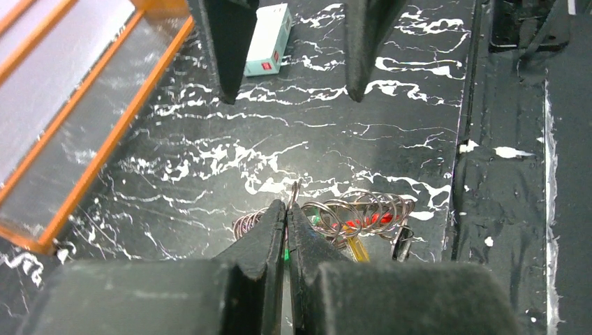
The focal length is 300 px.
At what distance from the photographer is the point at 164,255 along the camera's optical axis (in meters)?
0.35

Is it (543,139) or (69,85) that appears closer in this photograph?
(543,139)

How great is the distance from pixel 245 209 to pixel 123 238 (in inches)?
6.72

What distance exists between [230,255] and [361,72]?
91mm

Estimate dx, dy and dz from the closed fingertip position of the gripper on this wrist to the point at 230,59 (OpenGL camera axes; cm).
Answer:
(-3.0, 7.7, -1.3)

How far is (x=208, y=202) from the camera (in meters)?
0.36

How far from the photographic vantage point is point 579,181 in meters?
0.25

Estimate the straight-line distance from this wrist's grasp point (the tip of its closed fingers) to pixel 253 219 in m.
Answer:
0.18

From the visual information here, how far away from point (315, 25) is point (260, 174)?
0.26 metres

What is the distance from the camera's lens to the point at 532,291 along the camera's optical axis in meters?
0.23

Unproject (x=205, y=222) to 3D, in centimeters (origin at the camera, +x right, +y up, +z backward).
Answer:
(-9.9, -6.1, -35.0)

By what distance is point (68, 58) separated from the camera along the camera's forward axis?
55.0 centimetres

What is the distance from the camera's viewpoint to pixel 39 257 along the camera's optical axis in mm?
412

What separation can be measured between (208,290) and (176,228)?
35.6 cm

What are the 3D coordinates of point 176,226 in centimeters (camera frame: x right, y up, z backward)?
(-13.8, -6.7, -36.2)

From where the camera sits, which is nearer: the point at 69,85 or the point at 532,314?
the point at 532,314

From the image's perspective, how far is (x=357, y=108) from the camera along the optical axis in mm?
358

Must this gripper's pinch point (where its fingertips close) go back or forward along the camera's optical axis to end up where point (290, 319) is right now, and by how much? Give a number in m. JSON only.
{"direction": "forward", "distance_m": 0.122}

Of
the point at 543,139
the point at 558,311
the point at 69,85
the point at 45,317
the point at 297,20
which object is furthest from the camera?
the point at 69,85

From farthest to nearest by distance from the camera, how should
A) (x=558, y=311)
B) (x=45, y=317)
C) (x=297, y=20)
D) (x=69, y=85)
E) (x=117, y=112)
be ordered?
(x=69, y=85) > (x=117, y=112) > (x=297, y=20) > (x=558, y=311) > (x=45, y=317)

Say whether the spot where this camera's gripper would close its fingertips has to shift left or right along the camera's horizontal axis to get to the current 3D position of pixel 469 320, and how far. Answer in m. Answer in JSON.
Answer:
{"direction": "right", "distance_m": 0.020}

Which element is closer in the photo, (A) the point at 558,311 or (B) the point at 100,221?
(A) the point at 558,311

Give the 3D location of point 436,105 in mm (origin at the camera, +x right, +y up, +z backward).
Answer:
(159, 70, -326)

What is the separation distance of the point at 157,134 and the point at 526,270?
46.6 cm

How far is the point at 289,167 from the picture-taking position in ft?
1.15

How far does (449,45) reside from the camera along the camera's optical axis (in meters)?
0.36

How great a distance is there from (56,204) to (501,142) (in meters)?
0.59
